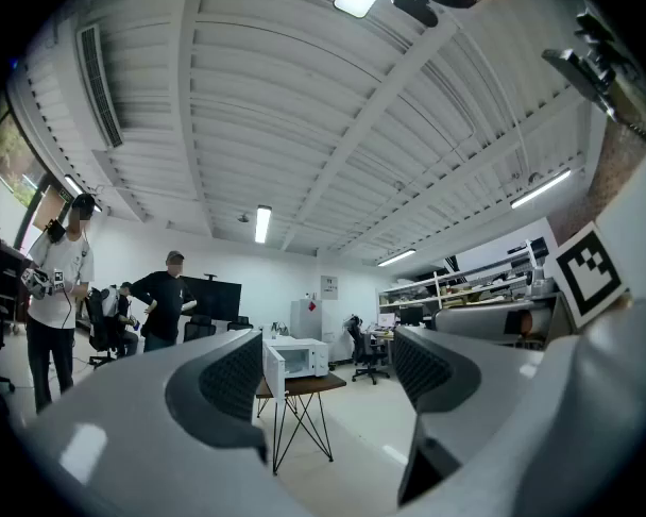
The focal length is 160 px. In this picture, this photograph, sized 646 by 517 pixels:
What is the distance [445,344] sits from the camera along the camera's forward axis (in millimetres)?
53

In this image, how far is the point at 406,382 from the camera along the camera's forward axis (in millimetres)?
66

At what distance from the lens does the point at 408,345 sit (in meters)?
0.069

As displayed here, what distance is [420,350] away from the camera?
5.9cm

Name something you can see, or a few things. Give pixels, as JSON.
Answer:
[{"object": "pale sheet", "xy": [328, 288]}, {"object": "wall", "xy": [286, 274]}]

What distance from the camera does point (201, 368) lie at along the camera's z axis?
42mm

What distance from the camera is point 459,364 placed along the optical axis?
0.039 m
